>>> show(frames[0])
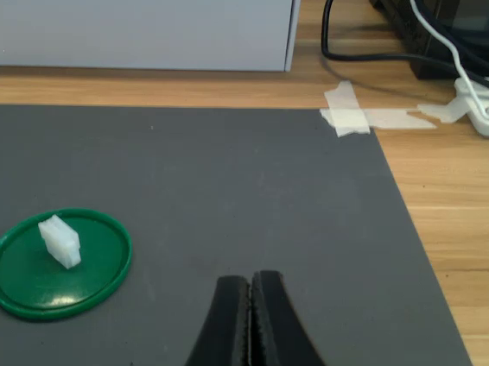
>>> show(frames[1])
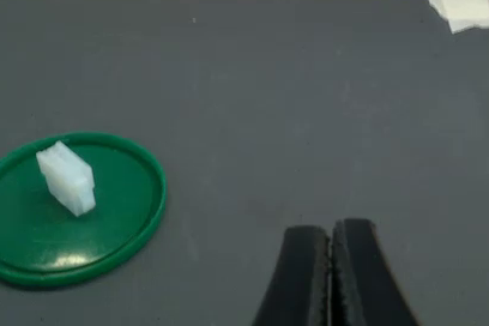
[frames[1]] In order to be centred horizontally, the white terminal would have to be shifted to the right.
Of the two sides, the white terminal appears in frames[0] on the left.
